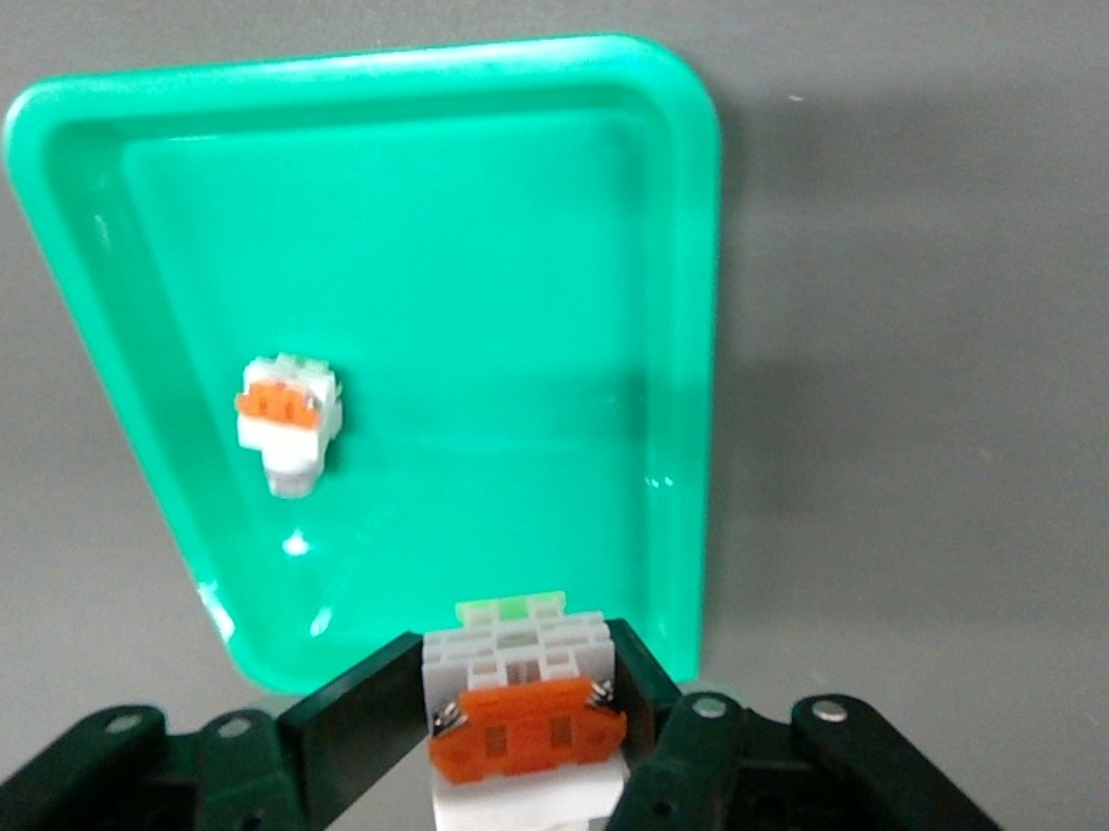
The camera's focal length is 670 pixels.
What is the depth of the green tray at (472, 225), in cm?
28.7
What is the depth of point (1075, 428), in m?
0.283
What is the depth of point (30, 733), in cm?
50.5
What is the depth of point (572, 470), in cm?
32.4
